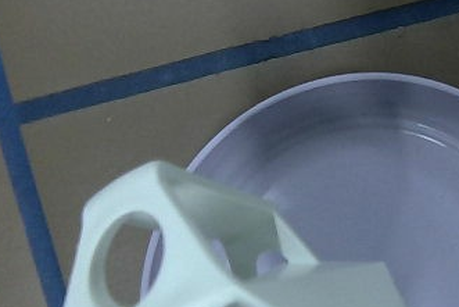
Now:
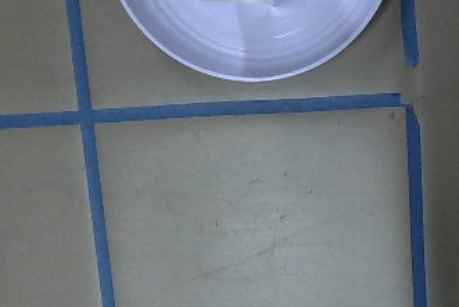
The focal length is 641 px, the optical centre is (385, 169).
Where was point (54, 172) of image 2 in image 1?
out of view
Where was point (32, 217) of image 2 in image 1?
out of view
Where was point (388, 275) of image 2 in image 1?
out of view
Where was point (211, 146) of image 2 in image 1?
out of view
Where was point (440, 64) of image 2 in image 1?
out of view
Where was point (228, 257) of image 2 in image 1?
out of view
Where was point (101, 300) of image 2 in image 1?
out of view
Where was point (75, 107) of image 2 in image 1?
out of view
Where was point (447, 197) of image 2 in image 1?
out of view
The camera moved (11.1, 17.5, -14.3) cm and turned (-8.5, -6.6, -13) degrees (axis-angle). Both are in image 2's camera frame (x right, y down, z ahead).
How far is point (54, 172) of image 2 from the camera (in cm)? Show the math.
Match in image 1: out of view, so can't triangulate
Estimated depth ≈ 47.7 cm
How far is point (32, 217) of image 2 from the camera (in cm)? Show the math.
Match in image 1: out of view, so can't triangulate
Estimated depth ≈ 48.3 cm
